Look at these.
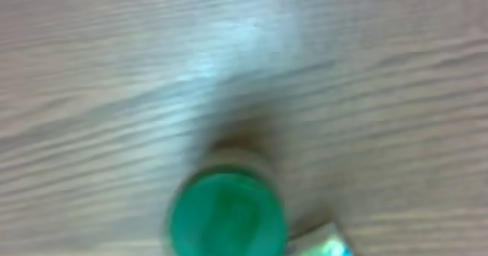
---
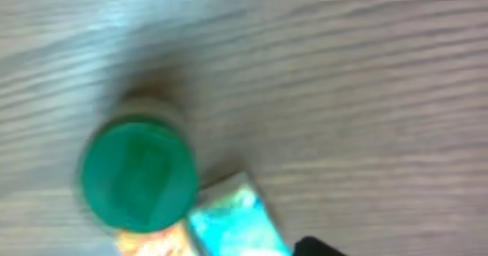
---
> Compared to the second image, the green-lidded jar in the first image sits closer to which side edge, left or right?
right
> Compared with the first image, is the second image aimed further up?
no
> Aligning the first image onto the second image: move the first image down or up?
up
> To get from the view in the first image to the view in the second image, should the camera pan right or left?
right
